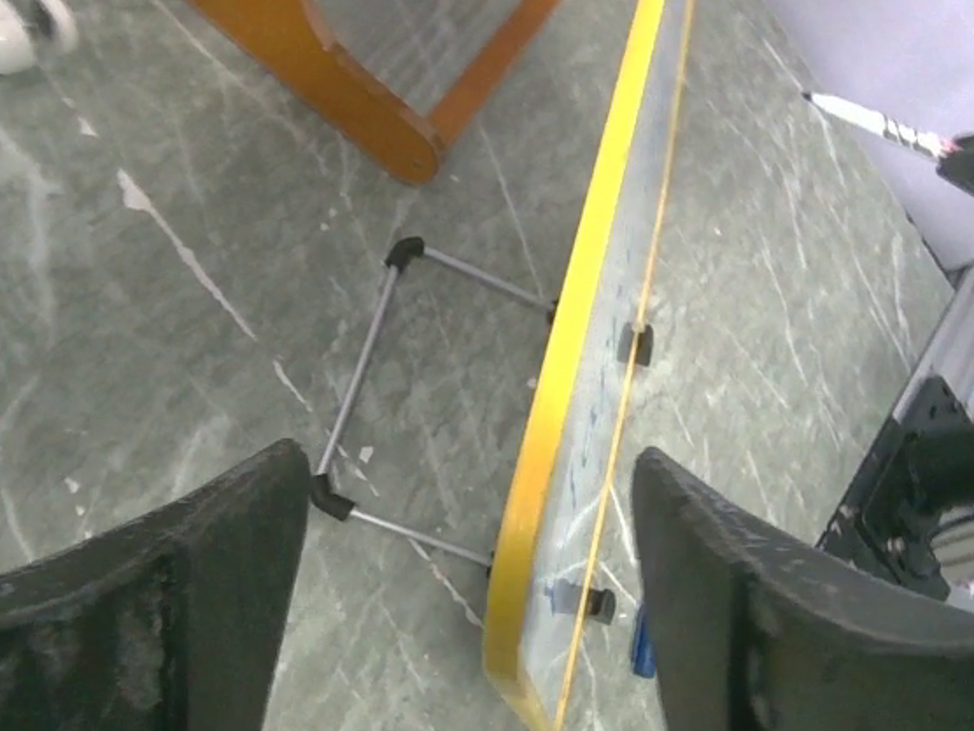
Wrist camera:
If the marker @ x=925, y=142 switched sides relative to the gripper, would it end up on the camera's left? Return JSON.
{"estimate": "yes"}
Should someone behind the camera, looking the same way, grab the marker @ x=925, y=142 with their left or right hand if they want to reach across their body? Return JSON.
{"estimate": "left"}
